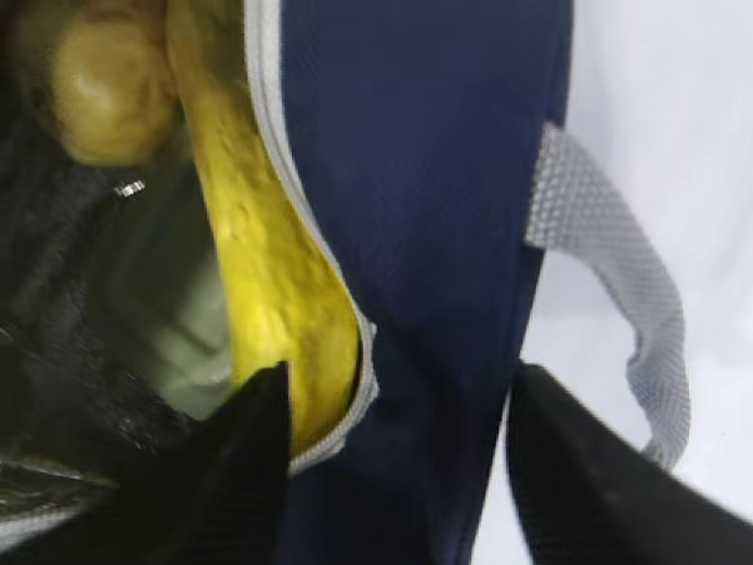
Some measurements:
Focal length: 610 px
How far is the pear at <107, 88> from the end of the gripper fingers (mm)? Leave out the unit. 167
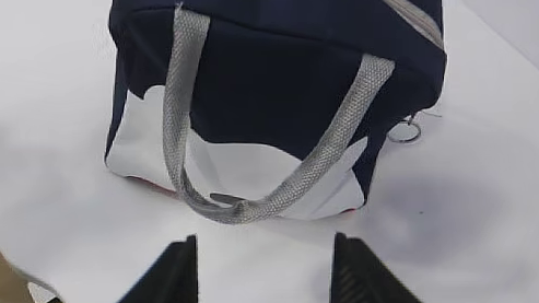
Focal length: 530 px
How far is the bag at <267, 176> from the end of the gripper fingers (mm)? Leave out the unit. 270
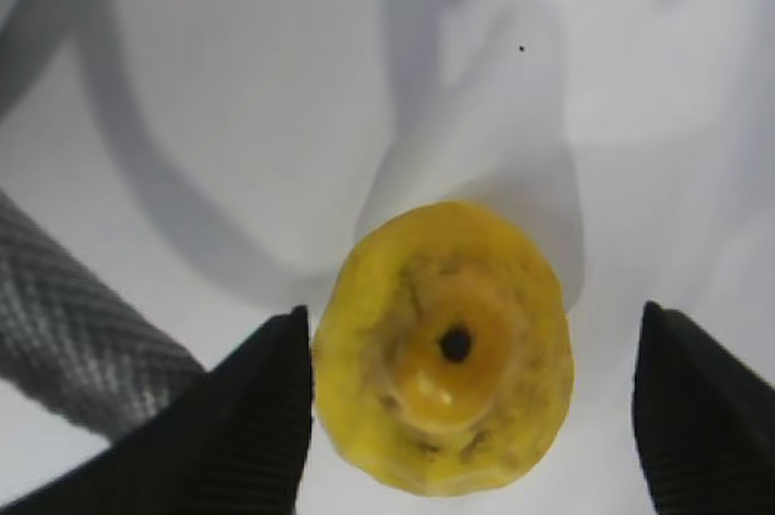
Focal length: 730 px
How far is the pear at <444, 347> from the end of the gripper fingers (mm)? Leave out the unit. 24
